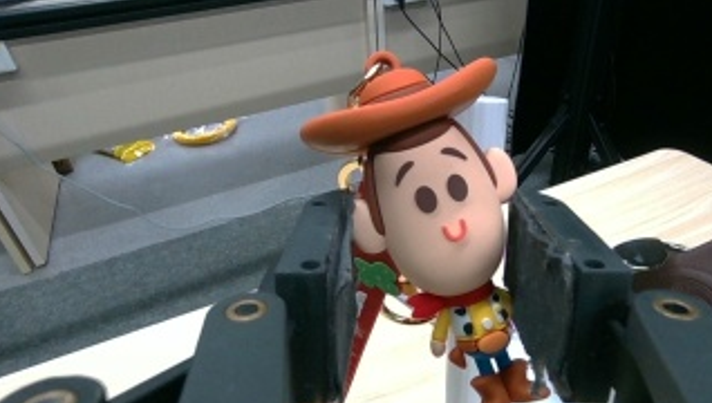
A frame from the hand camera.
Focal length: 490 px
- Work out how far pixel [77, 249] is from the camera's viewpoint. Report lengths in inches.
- It's roughly 56.2 inches from the lens.
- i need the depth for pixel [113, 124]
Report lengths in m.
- It's about 1.254 meters away.
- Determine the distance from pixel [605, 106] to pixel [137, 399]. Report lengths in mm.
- 1502 millimeters
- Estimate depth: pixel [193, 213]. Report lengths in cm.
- Pixel [193, 213] sits about 156.3 centimeters away.
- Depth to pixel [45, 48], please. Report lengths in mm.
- Depth: 1128 millimeters.
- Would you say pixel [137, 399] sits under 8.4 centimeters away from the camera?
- yes
